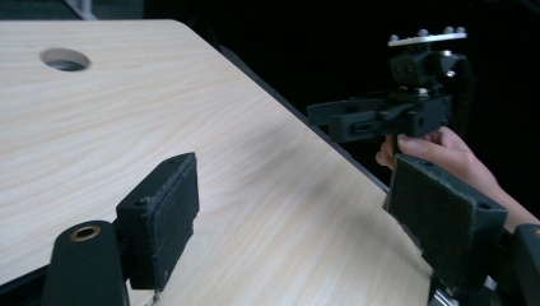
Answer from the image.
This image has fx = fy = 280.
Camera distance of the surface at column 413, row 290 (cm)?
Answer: 33.0 cm.
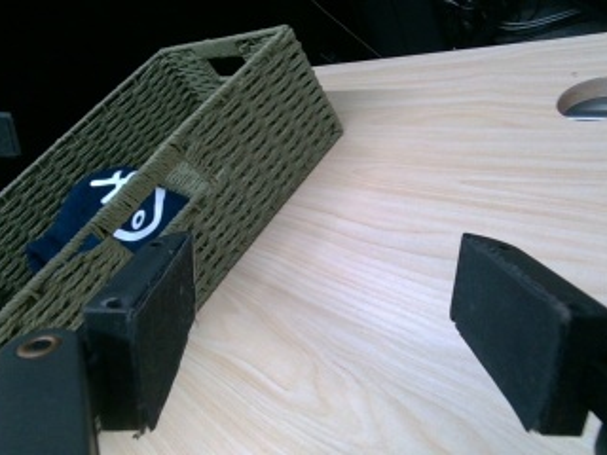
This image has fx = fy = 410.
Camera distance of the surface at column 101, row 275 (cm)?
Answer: 28.8 cm.
